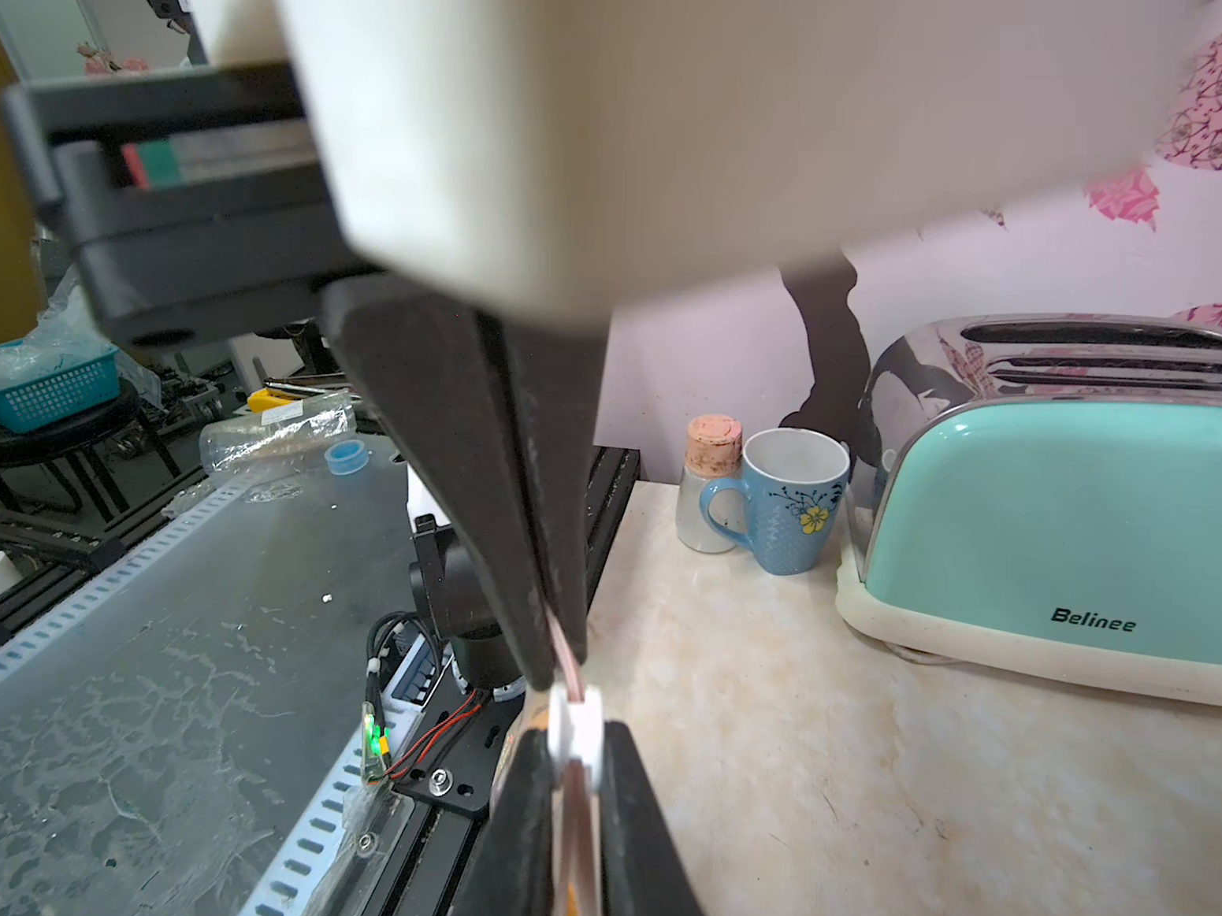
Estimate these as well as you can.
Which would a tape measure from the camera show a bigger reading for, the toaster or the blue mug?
The blue mug.
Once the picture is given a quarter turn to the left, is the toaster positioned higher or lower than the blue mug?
Higher.
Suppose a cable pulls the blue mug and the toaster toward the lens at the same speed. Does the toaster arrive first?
Yes.
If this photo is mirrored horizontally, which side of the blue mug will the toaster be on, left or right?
Left.
